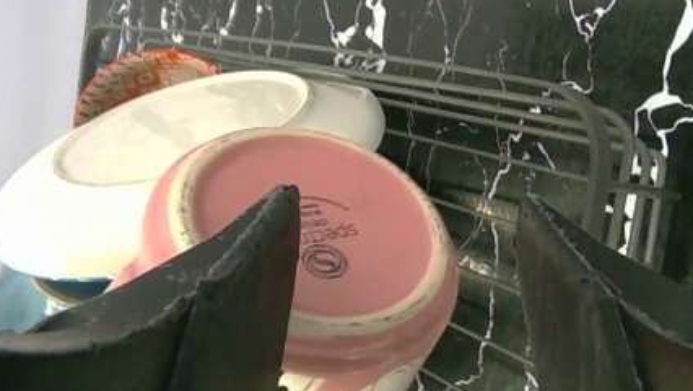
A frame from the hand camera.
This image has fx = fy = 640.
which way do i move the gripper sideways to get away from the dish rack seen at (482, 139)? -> left
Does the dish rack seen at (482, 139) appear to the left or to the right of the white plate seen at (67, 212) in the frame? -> right
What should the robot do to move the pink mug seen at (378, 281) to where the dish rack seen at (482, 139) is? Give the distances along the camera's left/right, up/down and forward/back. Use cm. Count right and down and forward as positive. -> [4.7, -2.9, 19.3]
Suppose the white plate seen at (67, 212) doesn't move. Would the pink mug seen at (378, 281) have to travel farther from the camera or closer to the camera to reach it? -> farther
